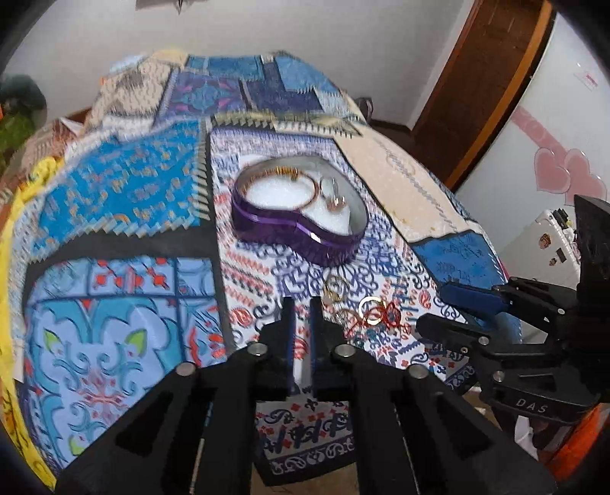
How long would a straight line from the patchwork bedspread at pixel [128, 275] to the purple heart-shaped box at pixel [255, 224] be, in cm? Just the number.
9.5

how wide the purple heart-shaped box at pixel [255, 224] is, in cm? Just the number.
9.8

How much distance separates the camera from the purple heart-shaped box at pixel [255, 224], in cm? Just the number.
15.2

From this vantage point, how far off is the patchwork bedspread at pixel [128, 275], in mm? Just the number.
120

